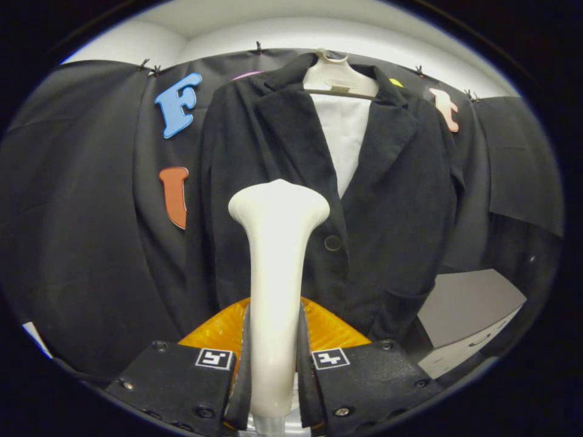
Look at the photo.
What's the depth to the jacket at (272, 142)? Use inches. A rough figure will do.
9 inches
Compute the depth of the steamer at (276, 274) in camera coordinates. Use inches. A rough figure will do.
5 inches
checking depth order, the spot at (297, 254) or the spot at (187, 323) nearer the camera?
the spot at (297, 254)
I need to know: is the spot at (168, 194) nearer the camera than the spot at (310, 330) is?
no
What's the distance from my viewpoint to the spot at (214, 209)? Use inches. A rough figure will do.
9 inches
What distance separates the spot at (128, 132) from the camera? Use inches. A rough figure will do.
21 inches
